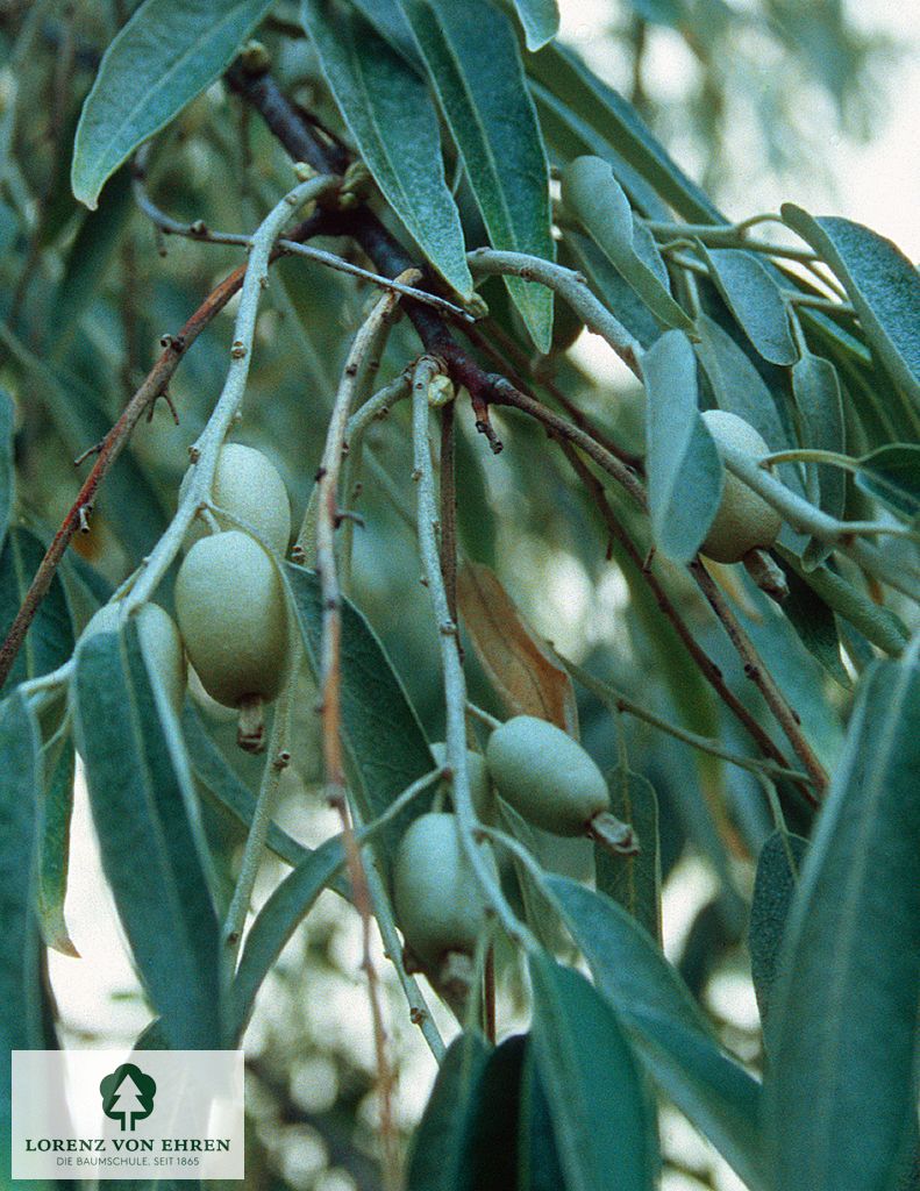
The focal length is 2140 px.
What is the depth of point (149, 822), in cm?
14.5
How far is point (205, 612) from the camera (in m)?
0.15
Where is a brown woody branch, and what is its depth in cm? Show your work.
Location: (514, 397)
Edge pixels: (234, 69), (824, 790)
Size in pixels = √((824 − 234)² + (790 − 69)²) = 932 px
Physical size ≈ 8.2 cm
Depth = focal length × physical size ÷ size in pixels = 2140 × 8.2 ÷ 932 = 18.8 cm
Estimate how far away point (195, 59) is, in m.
0.22
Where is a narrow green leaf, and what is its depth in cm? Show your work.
Location: (148, 835)
Edge pixels: (101, 635), (198, 1046)
Size in pixels = √((198 − 101)² + (1046 − 635)²) = 422 px
Physical size ≈ 2.9 cm
Depth = focal length × physical size ÷ size in pixels = 2140 × 2.9 ÷ 422 = 14.7 cm
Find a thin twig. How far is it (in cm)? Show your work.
Location: (450, 651)
Edge pixels: (422, 356), (518, 942)
Size in pixels = √((518 − 422)² + (942 − 356)²) = 594 px
Physical size ≈ 4.3 cm
Depth = focal length × physical size ÷ size in pixels = 2140 × 4.3 ÷ 594 = 15.5 cm
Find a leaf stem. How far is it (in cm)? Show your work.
Location: (255, 836)
Edge pixels: (225, 986), (289, 684)
Size in pixels = √((289 − 225)² + (986 − 684)²) = 309 px
Physical size ≈ 2.4 cm
Depth = focal length × physical size ÷ size in pixels = 2140 × 2.4 ÷ 309 = 16.6 cm
